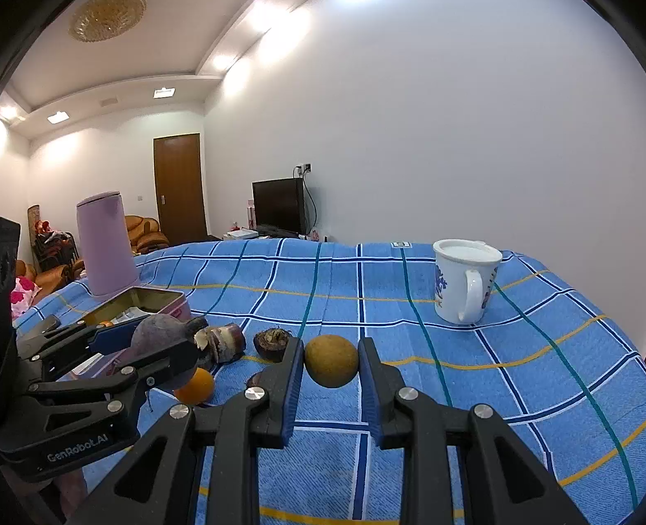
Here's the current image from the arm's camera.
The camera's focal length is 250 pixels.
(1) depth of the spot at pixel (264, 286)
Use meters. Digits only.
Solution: 0.42
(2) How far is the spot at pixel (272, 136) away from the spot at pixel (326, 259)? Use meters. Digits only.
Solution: 2.18
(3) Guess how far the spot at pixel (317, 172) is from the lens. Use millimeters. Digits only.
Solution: 1852
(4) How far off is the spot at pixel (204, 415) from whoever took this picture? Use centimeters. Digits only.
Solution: 7
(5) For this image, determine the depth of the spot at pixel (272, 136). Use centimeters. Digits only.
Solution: 219
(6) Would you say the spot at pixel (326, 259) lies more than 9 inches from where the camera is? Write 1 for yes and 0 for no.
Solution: 1
